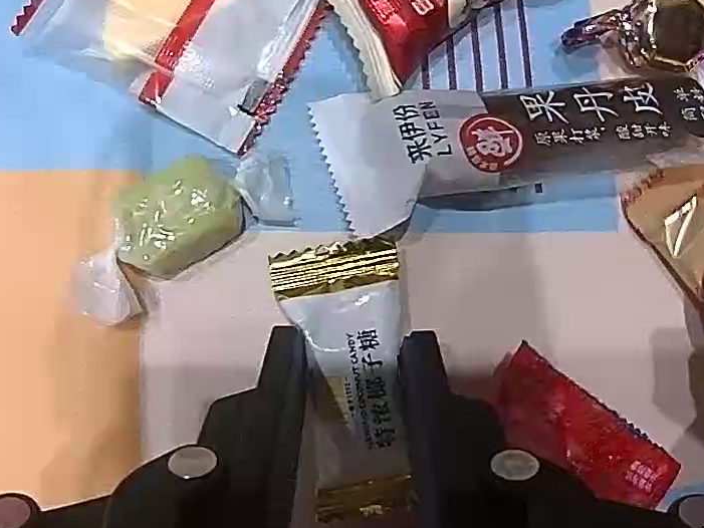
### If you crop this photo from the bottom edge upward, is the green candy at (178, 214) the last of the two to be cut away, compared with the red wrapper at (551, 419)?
Yes.

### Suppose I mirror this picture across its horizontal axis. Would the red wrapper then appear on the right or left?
Right.

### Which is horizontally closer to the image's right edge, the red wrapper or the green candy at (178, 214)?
The red wrapper.

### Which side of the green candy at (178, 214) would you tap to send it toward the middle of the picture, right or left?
Left.

